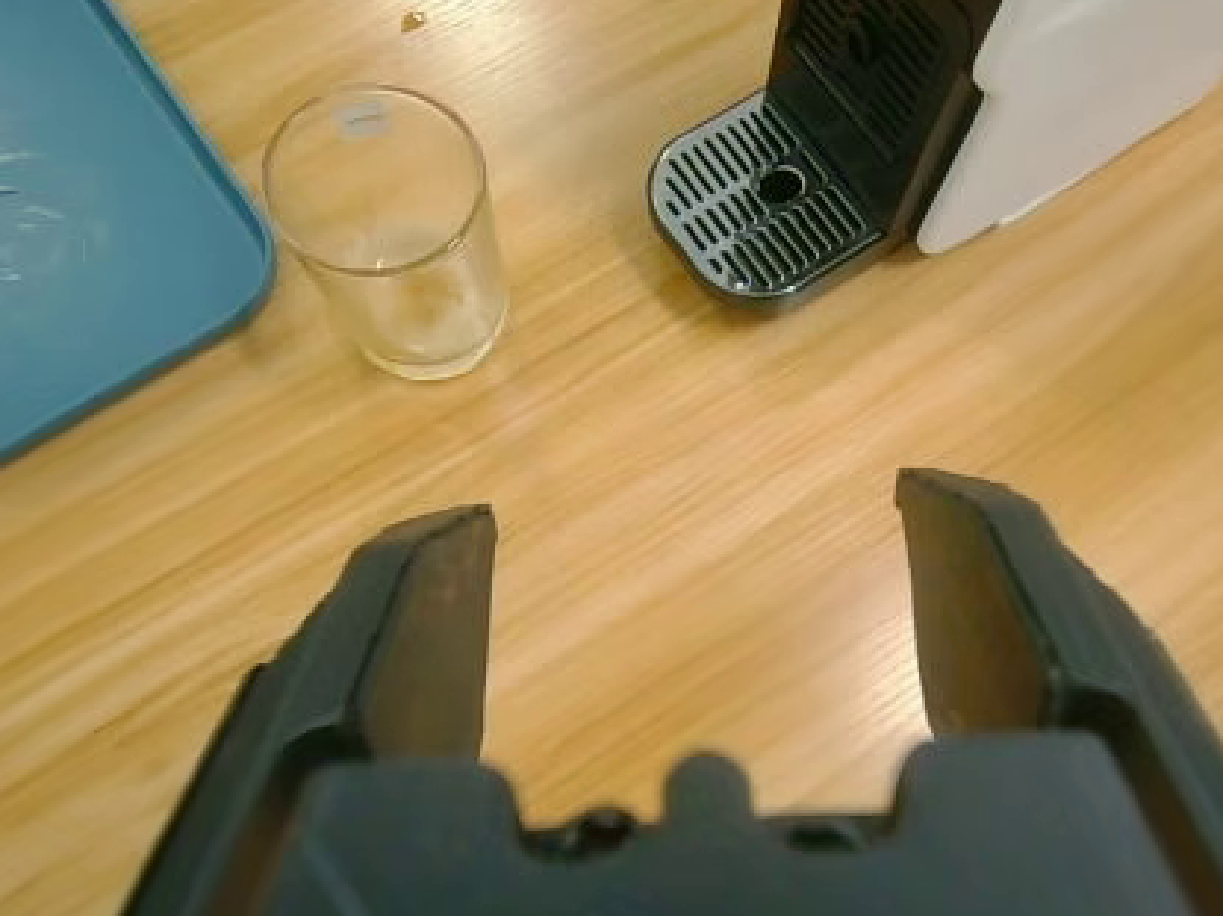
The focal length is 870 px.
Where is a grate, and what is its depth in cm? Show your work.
Position in the image: (761, 219)
Endpoints: (699, 127), (808, 285)
Size in the image = √((808 - 699)² + (285 - 127)²) = 192 px
True size ≈ 8.2 cm
Distance = focal length × true size / size in the image = 870 × 8.2 / 192 = 37.2 cm
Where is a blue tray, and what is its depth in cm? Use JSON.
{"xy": [1, 225], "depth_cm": 36.0}
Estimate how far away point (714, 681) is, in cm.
33.5
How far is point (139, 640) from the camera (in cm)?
32.6
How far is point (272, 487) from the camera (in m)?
0.342
